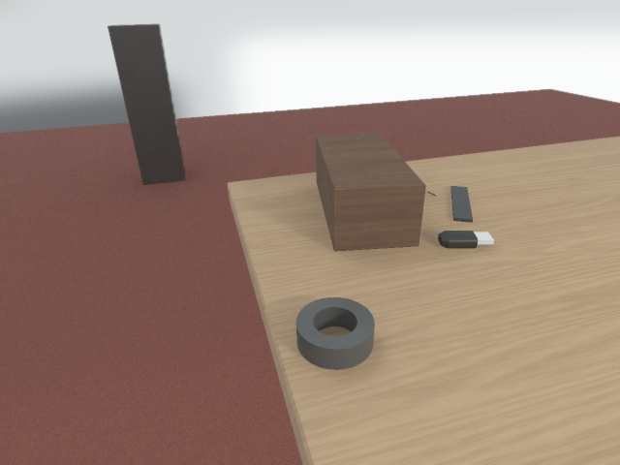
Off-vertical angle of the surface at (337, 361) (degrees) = 0
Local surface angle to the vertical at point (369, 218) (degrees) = 0
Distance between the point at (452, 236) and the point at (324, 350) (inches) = 8.3
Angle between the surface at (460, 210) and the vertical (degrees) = 90
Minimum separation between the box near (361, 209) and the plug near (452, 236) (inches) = 0.9
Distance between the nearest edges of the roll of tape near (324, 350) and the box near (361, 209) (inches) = 4.0
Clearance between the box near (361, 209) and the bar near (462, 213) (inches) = 2.3
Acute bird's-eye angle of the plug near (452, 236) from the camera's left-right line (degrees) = 1
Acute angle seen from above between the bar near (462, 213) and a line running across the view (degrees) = 75
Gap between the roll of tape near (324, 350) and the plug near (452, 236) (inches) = 5.8
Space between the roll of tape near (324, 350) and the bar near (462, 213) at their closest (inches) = 8.5
